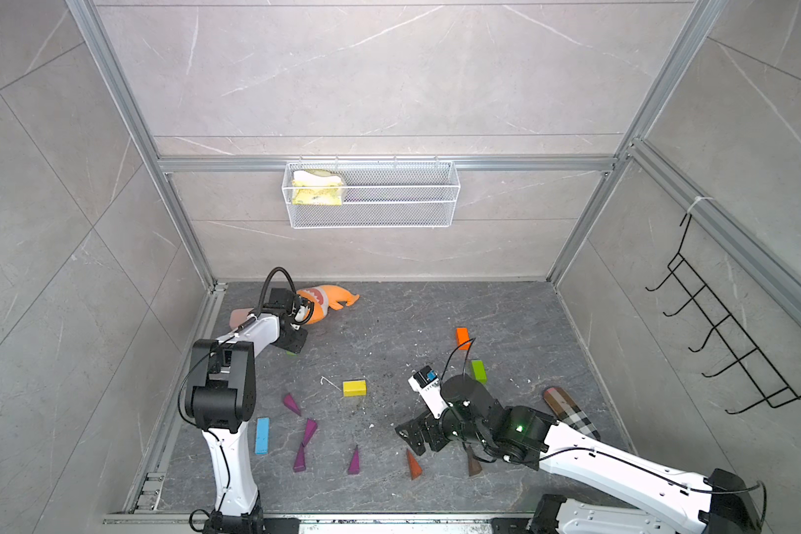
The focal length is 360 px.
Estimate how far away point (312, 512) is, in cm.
78.9
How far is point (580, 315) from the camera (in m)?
1.141
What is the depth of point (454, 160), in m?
0.919
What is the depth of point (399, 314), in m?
1.141
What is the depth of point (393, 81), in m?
0.798
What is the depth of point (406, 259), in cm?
120.6
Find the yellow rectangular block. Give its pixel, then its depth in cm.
(359, 388), 95.1 cm
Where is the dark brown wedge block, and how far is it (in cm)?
(475, 466), 82.0 cm
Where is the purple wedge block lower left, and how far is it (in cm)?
(300, 465), 82.7 cm
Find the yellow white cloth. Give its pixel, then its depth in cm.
(310, 187), 88.4 cm
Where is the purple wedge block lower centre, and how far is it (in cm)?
(354, 464), 83.2 cm
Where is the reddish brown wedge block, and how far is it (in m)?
(415, 469), 0.824 m
